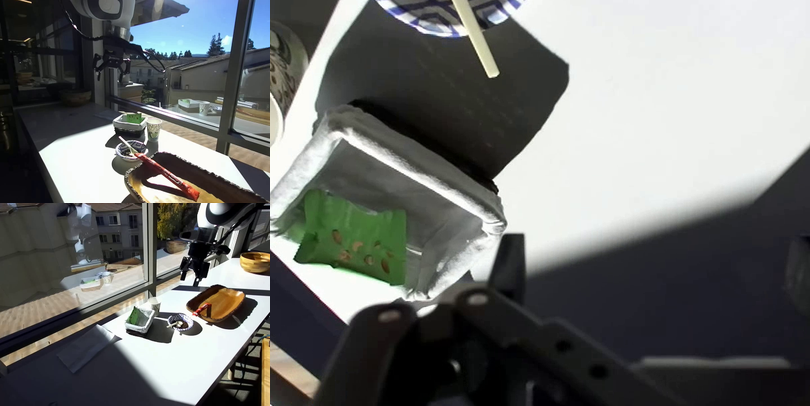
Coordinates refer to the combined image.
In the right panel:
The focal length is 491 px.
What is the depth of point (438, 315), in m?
0.117
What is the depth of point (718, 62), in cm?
48.1
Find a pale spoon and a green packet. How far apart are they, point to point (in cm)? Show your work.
Pale spoon: pixel (473, 29), depth ≈ 37.8 cm
Green packet: pixel (355, 240), depth ≈ 47.0 cm
Difference in the image plane ≈ 21.2 cm
Depth difference = 47.0 - 37.8 = 9.2 cm
Straight-line distance = √(difference in the image plane² + depth difference²) = √(21.2² + 9.2²) = 23.1 cm
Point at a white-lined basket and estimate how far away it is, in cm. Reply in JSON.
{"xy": [435, 177], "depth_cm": 43.0}
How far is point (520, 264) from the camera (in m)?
0.138
